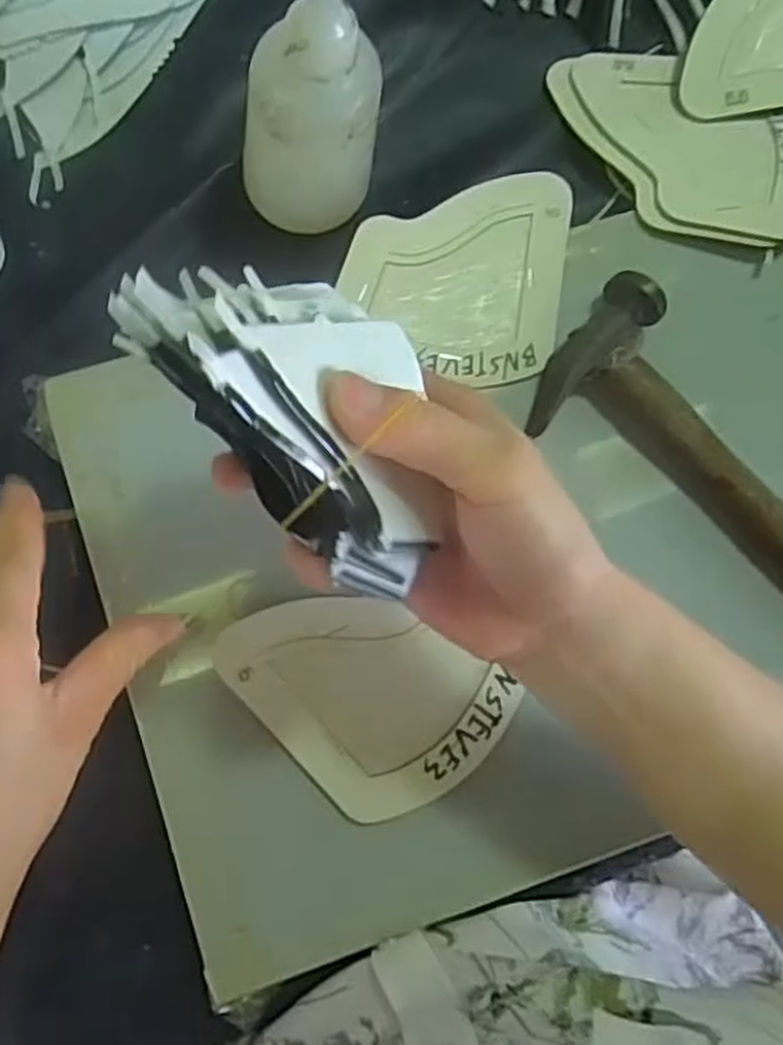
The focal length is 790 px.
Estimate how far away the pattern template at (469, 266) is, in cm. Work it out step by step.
Edge pixels: (337, 279), (562, 279)
Physical span: about 11.3 cm
Span in pixels = 562 - 337 = 225 px
Distance from the camera = focal length * physical span / span in pixels = 790 * 11.3 / 225 = 39.7 cm
